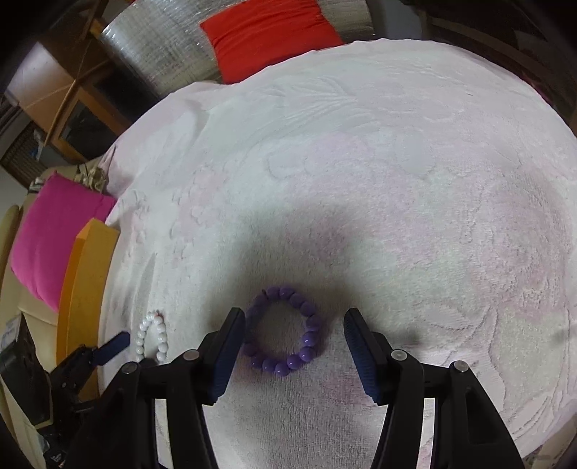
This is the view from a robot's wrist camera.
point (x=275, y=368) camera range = 4.9 in.
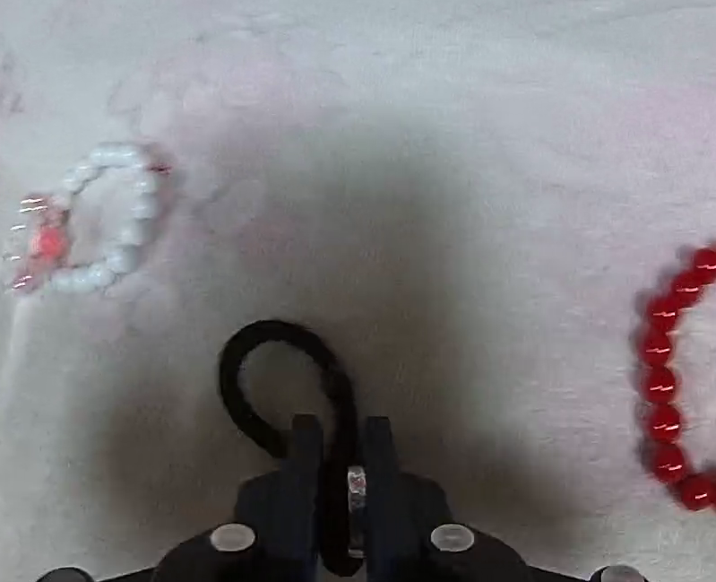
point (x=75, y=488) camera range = 5.6 in.
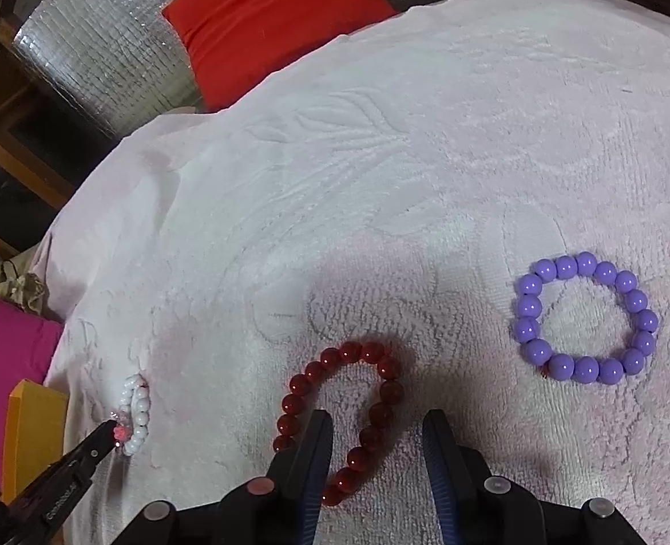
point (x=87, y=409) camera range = 10.7 in.
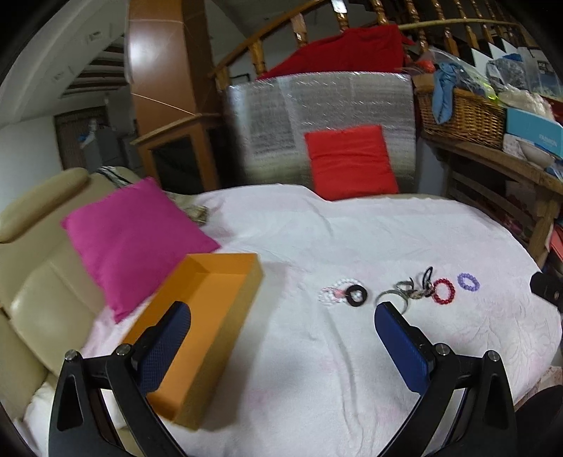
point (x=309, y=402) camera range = 9.4 in.
